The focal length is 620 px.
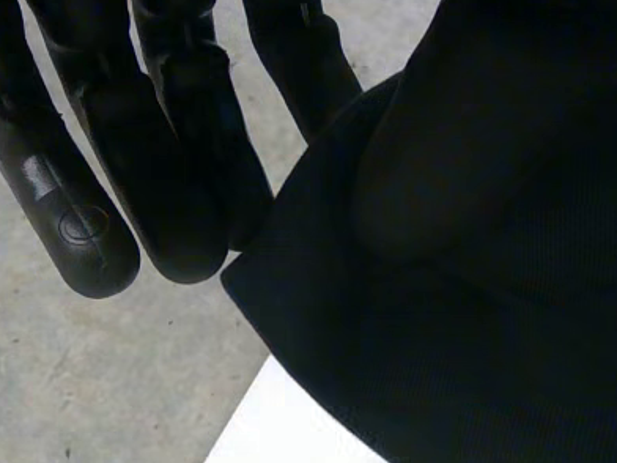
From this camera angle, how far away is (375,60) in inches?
23.79

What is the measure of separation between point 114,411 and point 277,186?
0.780 ft

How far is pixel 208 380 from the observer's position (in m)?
0.51

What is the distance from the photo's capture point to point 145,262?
19.64 inches

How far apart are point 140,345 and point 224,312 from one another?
7.5 cm

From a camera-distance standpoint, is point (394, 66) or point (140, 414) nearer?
point (140, 414)

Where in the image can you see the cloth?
[575, 345]

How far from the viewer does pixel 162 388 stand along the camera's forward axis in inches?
19.32

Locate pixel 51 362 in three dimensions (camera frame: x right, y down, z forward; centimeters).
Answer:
(-20.1, 10.2, 46.1)

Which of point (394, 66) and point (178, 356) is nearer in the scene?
point (178, 356)

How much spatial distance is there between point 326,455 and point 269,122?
31.5cm

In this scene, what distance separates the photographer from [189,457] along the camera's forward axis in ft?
1.61

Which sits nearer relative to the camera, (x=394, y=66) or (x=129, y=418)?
(x=129, y=418)

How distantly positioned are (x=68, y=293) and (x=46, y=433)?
0.362ft

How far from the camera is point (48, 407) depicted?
456 millimetres

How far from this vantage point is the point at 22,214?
468 mm

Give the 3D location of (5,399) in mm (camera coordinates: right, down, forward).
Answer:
(-231, 128, 445)

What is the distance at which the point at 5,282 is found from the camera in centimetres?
45.6
